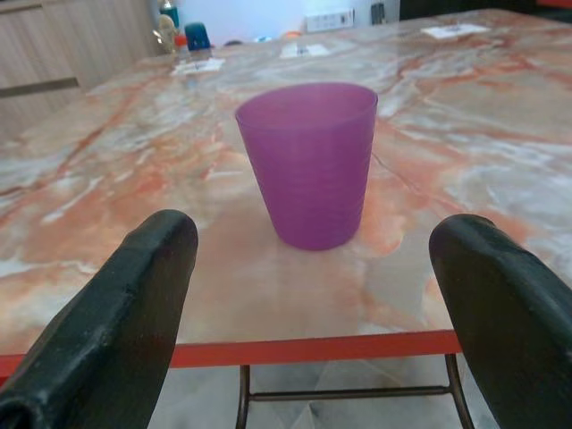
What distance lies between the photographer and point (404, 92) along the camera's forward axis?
439 mm

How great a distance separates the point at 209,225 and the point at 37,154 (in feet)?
1.027

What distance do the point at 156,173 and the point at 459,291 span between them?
304mm

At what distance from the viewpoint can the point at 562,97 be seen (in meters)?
0.364

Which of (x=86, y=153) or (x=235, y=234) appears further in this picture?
(x=86, y=153)

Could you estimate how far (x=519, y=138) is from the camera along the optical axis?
30.4cm

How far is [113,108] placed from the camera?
56.3 cm

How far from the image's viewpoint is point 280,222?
21.3 cm

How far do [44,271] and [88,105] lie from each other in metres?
0.457

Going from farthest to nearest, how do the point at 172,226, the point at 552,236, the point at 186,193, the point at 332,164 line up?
the point at 186,193, the point at 552,236, the point at 332,164, the point at 172,226

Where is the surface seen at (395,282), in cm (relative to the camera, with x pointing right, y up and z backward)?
(5.8, -3.7, -19.0)

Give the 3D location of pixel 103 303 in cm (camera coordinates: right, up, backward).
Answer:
(-3.1, -1.6, -6.2)

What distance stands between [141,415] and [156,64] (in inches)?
34.49

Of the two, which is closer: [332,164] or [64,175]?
[332,164]

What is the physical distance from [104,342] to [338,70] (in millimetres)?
575

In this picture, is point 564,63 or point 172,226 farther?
point 564,63

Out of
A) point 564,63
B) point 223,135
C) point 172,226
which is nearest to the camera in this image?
point 172,226

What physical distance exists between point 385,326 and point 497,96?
0.338 metres

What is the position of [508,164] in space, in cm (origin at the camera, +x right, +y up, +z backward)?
(17.0, 3.7, -27.1)

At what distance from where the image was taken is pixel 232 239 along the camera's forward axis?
23.9 centimetres

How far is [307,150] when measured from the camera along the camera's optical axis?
16.7 centimetres

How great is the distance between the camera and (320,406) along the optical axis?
842 mm

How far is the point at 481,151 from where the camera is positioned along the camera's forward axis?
0.959 ft
